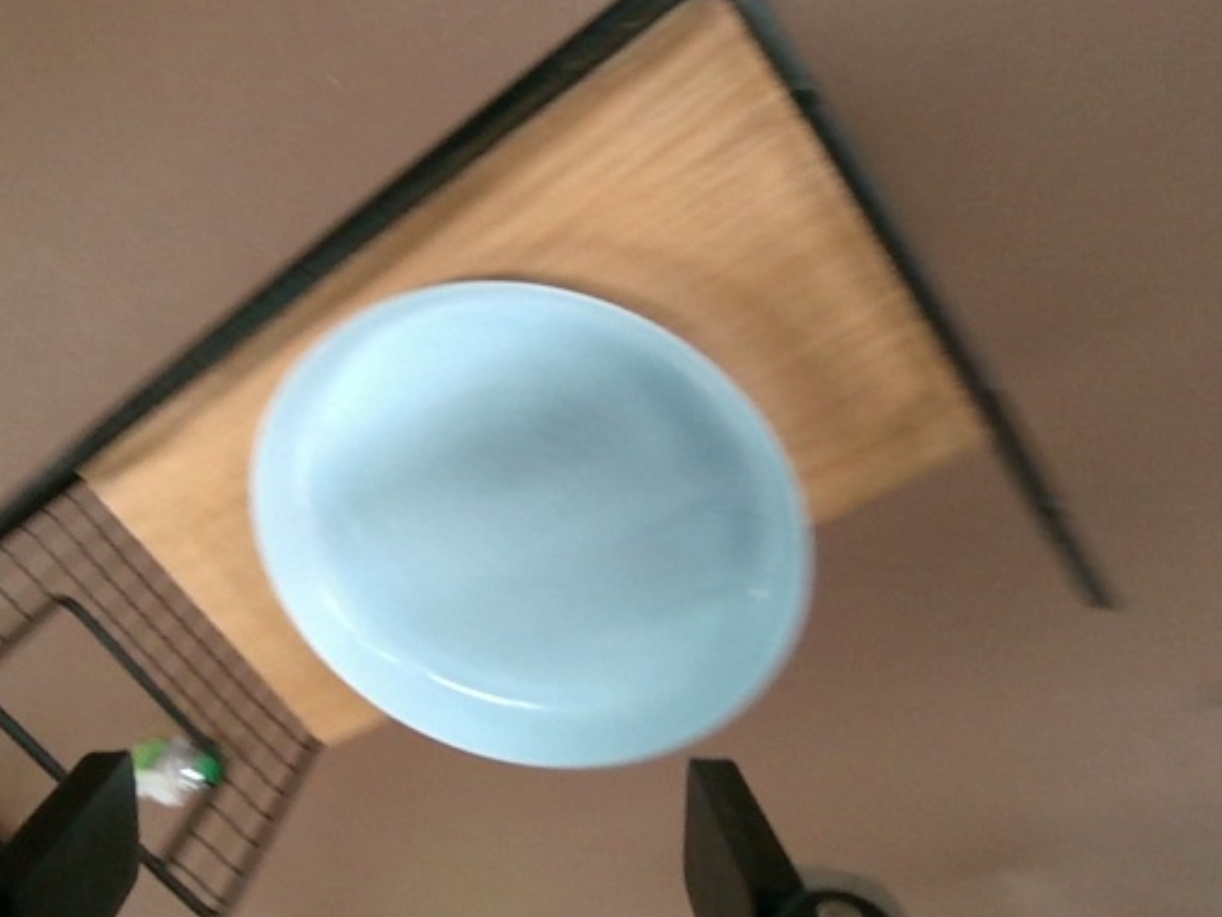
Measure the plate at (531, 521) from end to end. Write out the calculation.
Physical size ≈ 18.1 cm
Edges: (275, 397), (788, 653)
Size in pixels = √((788 − 275)² + (653 − 397)²) = 573 px
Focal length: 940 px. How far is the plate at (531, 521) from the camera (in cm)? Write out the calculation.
Depth = focal length × physical size / size in pixels = 940 × 18.1 / 573 = 29.7 cm
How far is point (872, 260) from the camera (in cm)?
25.7
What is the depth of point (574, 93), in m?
0.254
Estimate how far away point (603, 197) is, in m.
0.268
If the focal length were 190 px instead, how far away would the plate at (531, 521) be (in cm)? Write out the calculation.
Depth = focal length × physical size / size in pixels = 190 × 18.1 / 573 = 6.0 cm
